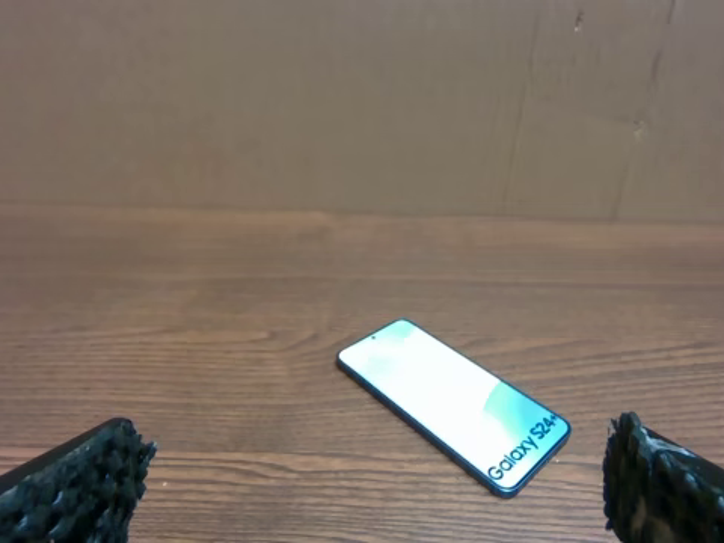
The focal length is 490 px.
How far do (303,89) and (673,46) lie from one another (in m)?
0.416

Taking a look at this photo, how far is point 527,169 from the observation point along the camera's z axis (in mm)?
597

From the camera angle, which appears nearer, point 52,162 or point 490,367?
point 490,367

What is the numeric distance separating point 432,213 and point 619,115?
0.814 ft

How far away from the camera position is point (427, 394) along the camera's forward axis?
0.333m

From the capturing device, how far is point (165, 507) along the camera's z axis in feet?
0.881

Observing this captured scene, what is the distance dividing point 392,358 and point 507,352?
0.096 m

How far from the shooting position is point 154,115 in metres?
0.582

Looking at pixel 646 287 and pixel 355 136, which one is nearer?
pixel 646 287

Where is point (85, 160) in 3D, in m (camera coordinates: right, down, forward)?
(-0.339, -0.136, 0.611)

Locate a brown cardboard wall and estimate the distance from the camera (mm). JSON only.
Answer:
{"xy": [380, 104], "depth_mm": 567}

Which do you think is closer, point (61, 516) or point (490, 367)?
point (61, 516)

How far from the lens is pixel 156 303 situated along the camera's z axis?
440 millimetres

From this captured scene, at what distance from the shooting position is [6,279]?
472 millimetres

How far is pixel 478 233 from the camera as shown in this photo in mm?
580

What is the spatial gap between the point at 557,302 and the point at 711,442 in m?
0.171

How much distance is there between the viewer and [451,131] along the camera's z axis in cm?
57.8

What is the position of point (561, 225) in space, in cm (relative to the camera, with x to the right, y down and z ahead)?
(25.0, -5.7, 60.2)
